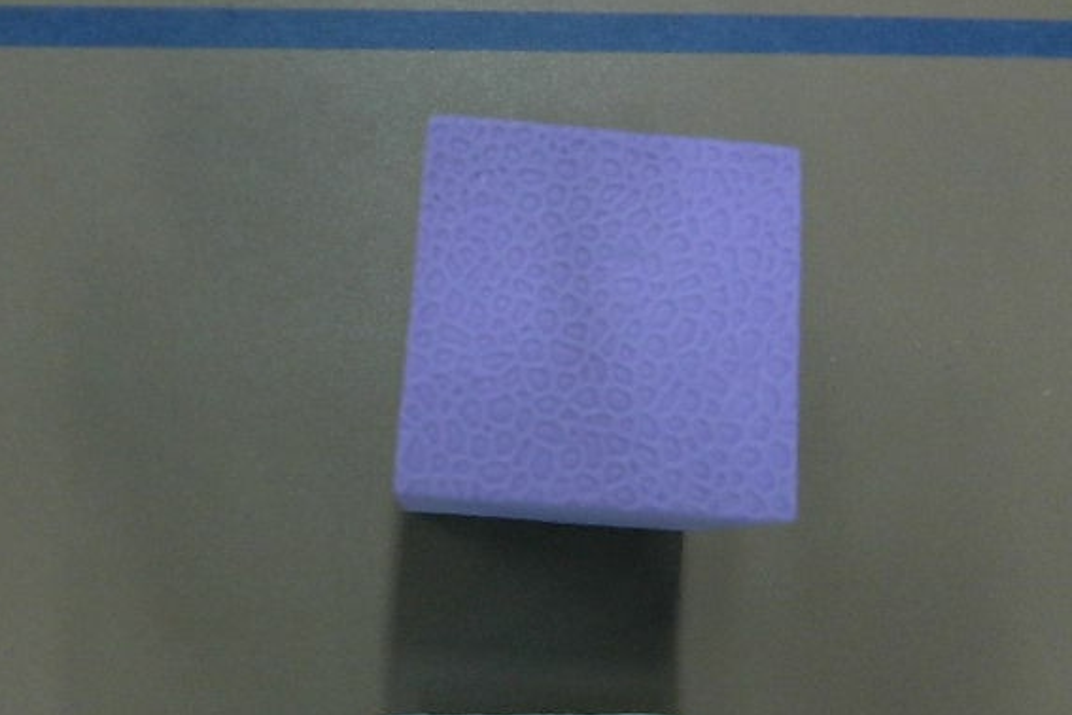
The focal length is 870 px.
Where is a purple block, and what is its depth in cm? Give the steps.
Location: (600, 371)
Edge pixels: (410, 312), (799, 341)
Size in the image = √((799 − 410)² + (341 − 312)²) = 390 px
True size ≈ 6.1 cm
Depth = focal length × true size ÷ size in the image = 870 × 6.1 ÷ 390 = 13.6 cm
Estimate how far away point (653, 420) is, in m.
0.135
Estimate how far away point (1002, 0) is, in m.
0.217
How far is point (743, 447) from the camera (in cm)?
13.4
